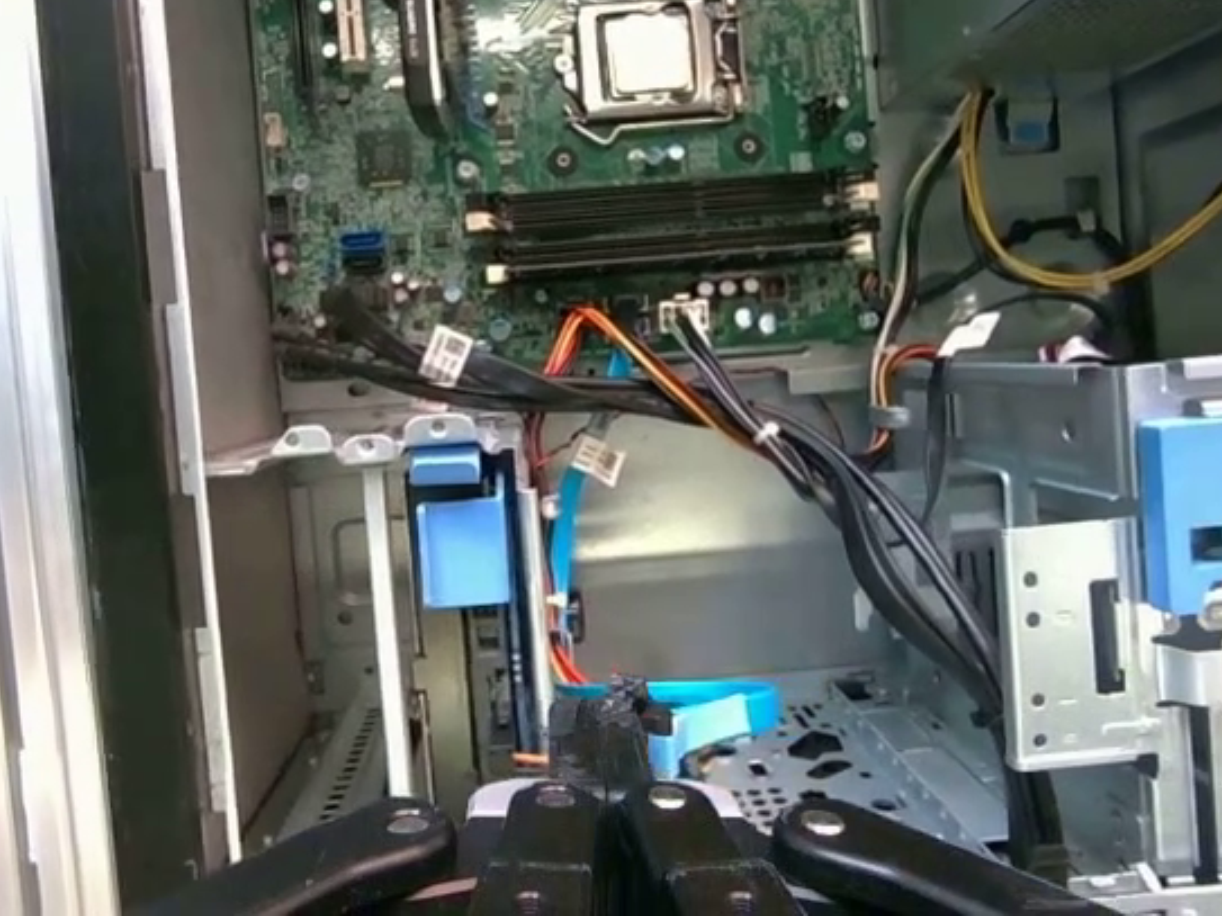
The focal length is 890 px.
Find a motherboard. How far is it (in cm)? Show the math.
Position in the image: (563, 61)
Opposite edges: (259, 106), (862, 76)
Size in pixels = √((862 - 259)² + (106 - 76)²) = 604 px
Physical size ≈ 24.3 cm
Depth = focal length · physical size / size in pixels = 890 · 24.3 / 604 = 35.8 cm
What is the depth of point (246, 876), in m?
0.10
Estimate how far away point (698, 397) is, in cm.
30.5
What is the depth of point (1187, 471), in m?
0.21
